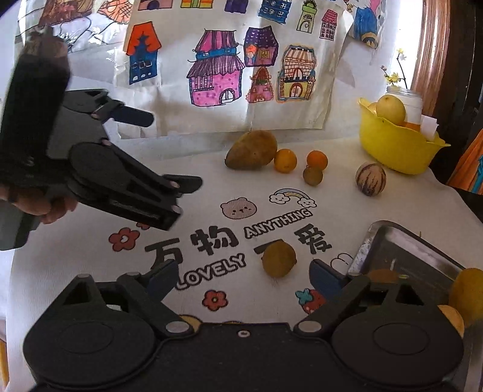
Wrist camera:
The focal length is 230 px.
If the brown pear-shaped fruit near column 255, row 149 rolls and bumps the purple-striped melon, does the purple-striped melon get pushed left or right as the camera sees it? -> right
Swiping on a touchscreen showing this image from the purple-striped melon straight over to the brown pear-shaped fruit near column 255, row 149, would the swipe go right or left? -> left
